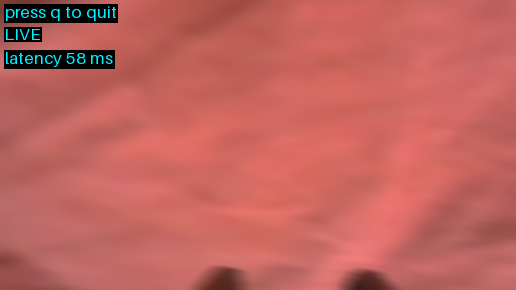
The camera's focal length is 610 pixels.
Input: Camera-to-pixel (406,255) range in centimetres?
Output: 21.5 centimeters
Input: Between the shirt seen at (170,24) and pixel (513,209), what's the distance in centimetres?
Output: 13.2 centimeters
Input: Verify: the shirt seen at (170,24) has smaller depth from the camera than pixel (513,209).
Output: no
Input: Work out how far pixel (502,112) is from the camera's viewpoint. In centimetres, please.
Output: 17.7 centimeters
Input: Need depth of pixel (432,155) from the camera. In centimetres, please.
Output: 19.3 centimeters
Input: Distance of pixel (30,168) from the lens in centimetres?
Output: 27.3 centimeters
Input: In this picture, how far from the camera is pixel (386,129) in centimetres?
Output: 19.7 centimeters
